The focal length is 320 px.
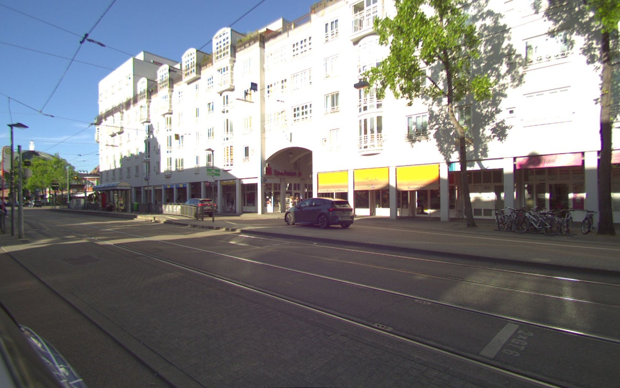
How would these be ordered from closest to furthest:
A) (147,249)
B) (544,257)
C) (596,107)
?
(544,257), (147,249), (596,107)

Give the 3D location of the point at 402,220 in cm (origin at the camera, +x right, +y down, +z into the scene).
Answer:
(651, 178, 2158)

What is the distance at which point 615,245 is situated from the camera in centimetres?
1082

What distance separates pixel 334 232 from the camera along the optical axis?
46.6 ft

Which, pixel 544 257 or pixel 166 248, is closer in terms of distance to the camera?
pixel 544 257

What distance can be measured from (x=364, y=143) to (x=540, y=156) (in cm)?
989

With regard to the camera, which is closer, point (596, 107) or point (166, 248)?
point (166, 248)

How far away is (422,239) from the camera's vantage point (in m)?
11.7

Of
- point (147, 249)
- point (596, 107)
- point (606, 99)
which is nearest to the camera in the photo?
point (147, 249)

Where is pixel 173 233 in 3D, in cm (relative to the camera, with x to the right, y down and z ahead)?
(-627, 189, 1533)

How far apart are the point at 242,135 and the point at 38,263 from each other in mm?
25215

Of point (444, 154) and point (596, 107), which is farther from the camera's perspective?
point (444, 154)

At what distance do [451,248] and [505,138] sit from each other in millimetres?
11252

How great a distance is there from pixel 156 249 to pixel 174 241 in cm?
190

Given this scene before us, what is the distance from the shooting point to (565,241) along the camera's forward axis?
39.0 feet

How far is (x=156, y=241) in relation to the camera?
12.4 m

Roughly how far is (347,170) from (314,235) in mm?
11586

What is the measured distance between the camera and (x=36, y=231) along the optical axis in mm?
15562

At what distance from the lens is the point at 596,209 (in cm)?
1466

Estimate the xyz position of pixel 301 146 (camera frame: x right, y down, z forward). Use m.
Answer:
(-0.30, -3.80, 27.46)

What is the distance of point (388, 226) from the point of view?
1870 centimetres

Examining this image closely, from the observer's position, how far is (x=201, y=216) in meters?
21.4

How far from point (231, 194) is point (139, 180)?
18.9m
